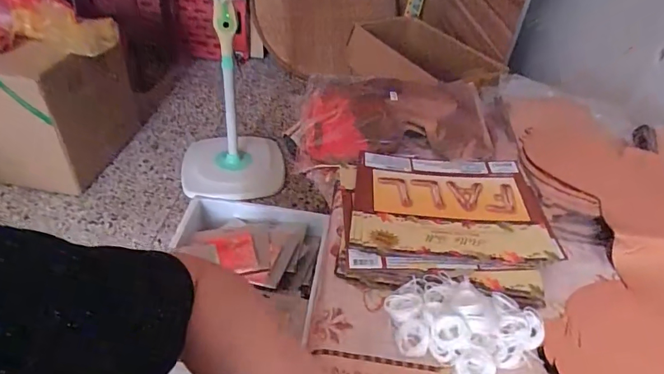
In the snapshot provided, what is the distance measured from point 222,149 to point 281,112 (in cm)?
35.5

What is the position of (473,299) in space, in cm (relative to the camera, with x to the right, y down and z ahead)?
(12.5, 9.9, 38.7)

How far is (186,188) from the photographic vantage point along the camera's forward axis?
146.6cm

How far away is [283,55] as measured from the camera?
2062 mm

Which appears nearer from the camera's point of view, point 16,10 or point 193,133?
point 16,10

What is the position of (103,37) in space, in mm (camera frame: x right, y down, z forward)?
(-685, -449, 1319)

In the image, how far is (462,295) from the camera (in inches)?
15.63

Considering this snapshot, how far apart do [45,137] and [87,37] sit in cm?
31.4

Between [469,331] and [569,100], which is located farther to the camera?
[569,100]

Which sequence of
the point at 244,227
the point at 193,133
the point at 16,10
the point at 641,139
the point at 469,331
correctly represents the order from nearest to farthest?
the point at 469,331, the point at 641,139, the point at 244,227, the point at 16,10, the point at 193,133

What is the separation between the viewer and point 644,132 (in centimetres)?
61.1

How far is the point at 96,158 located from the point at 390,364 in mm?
1388

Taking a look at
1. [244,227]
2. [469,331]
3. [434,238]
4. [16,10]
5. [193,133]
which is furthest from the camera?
[193,133]

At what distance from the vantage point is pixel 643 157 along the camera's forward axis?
1.845ft

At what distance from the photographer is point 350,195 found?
50.0 centimetres

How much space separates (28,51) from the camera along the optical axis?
1.221m

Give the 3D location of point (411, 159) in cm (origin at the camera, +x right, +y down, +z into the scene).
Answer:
(9.9, -3.4, 54.9)

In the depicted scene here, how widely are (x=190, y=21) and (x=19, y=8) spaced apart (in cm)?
71.9

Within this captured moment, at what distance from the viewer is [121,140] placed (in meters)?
1.509

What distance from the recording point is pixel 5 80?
1.193 m

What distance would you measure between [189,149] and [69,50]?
483 mm

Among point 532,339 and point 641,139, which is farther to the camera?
point 641,139

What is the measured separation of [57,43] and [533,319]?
134.3cm
